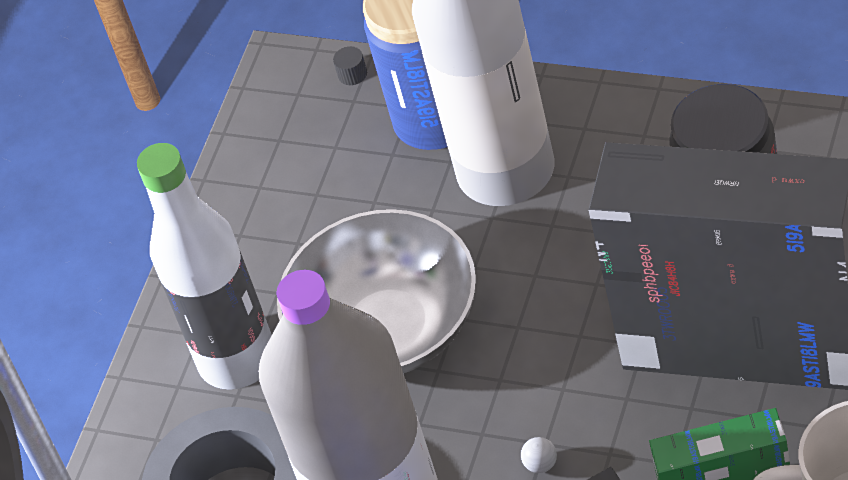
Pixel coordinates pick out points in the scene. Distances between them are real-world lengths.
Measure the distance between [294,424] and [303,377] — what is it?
0.128 feet

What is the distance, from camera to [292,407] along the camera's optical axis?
5.845ft

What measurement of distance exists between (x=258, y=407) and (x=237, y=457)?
0.054m

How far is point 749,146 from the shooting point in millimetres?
1964

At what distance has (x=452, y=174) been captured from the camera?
218.5cm

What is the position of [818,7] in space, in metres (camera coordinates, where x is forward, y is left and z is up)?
(3.021, -0.416, 0.245)

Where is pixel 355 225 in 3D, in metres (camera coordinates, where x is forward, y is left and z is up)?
(2.122, 0.051, 0.011)

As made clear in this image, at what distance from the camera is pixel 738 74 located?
2984 mm

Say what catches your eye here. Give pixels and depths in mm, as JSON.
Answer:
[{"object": "bowl", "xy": [396, 277], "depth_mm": 2128}, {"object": "bottle", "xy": [203, 274], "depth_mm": 1991}]

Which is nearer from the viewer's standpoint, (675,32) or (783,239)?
(783,239)

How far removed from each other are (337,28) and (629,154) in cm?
123.8

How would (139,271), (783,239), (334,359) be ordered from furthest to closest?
(139,271) → (783,239) → (334,359)

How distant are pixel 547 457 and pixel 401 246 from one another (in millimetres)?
225

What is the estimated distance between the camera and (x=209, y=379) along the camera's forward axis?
2.098m

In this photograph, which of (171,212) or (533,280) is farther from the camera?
(533,280)

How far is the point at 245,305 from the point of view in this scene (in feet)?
6.699

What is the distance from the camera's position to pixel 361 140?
87.50 inches

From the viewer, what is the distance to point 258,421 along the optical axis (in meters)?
2.017
